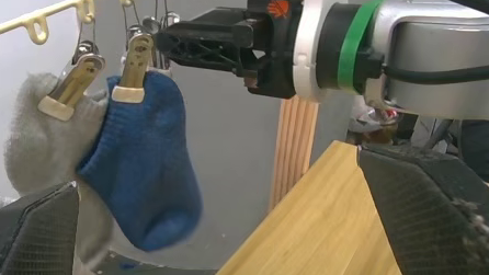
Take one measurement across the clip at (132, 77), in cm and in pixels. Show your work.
Real size ≈ 4.1 cm
Edges: (125, 102), (146, 34)
Size in pixels = sqrt((146 - 125)^2 + (102 - 34)^2) = 71 px
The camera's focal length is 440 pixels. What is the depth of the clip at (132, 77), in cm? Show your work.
Depth = focal length * real size / size in pixels = 440 * 4.1 / 71 = 25.4 cm
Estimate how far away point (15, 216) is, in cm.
8.1
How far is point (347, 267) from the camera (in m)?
0.416
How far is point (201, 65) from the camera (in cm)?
25.4
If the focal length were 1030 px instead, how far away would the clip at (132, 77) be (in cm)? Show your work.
Depth = focal length * real size / size in pixels = 1030 * 4.1 / 71 = 59.5 cm
